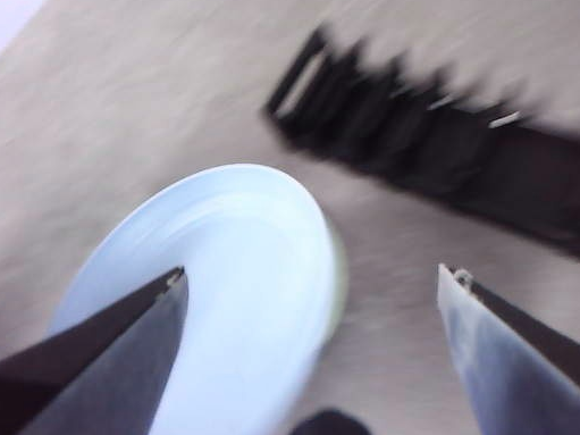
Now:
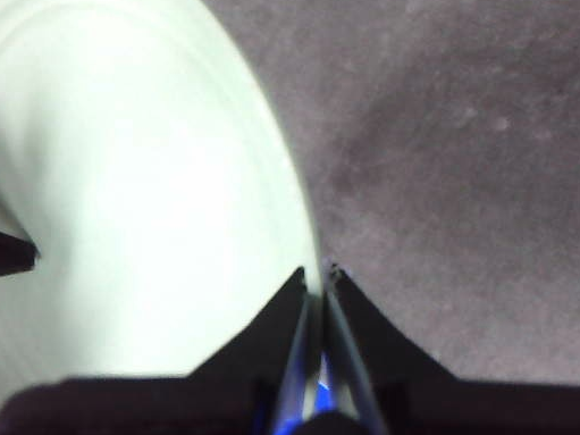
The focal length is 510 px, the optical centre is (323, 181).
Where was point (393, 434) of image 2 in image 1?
on the gripper
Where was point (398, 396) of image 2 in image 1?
on the gripper
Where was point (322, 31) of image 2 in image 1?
hidden
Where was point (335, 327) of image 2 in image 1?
on the gripper
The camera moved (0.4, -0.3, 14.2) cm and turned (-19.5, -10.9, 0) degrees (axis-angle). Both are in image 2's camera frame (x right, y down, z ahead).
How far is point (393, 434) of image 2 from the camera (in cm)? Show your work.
In image 1: it moves with the camera, so can't triangulate
Depth ~ 6.7 cm
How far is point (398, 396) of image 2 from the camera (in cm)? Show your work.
In image 1: it moves with the camera, so can't triangulate
Depth ~ 6.5 cm
